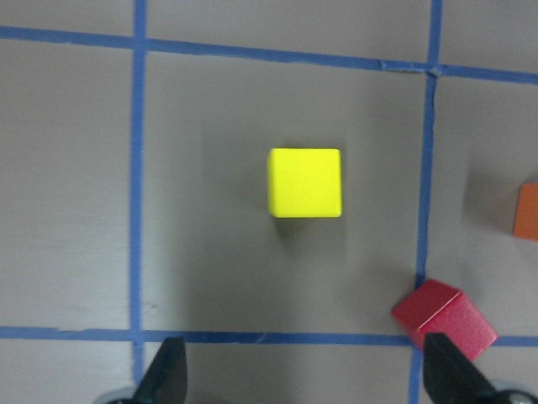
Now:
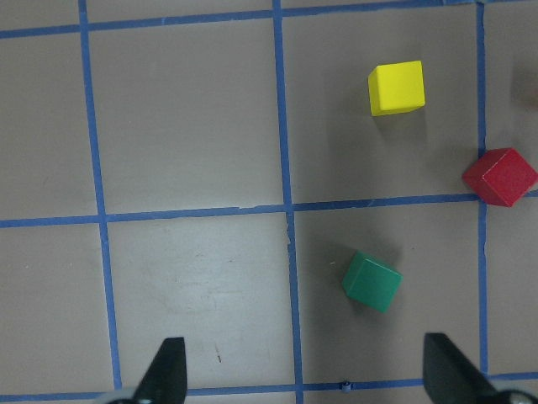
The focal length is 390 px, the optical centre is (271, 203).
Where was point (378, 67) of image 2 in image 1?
[276, 151]
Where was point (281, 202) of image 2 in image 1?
[125, 326]
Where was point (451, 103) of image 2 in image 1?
[384, 207]
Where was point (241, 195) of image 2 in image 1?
[65, 311]
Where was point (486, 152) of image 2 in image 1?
[425, 281]
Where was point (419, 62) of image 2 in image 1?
[336, 151]
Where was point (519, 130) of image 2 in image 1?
[472, 252]
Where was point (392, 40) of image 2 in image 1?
[308, 111]
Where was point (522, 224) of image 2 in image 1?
hidden
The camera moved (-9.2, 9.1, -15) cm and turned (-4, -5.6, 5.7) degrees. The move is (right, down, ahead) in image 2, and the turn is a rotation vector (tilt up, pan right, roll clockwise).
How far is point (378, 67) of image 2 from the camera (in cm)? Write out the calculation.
Match in image 1: (276, 151)
Lens distortion: small
With the camera's turn undone = (276, 151) rotated by (4, 5.6, -5.7) degrees = (308, 120)
Shift in x = 308 - 378 = -70 px
Pixels from centre = 308 - 271 = 37 px
Depth = (focal length * move right - pixels from centre * move ahead) / shift = (390 * (-9.2) - 37 * (-15)) / (-70) = (-3588 - (-555)) / (-70) = -3033 / (-70) = 43.3 cm
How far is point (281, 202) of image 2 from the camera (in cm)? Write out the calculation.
Match in image 1: (125, 326)
Lens distortion: small
With the camera's turn undone = (125, 326) rotated by (4, 5.6, -5.7) degrees = (180, 305)
Shift in y = 305 - 202 = 103 px
Pixels from centre = 305 - 203 = 102 px
Depth = (focal length * move down - pixels from centre * move ahead) / shift = (390 * 9.1 - 102 * (-15)) / 103 = (3549 - (-1530)) / 103 = 5079 / 103 = 49.3 cm
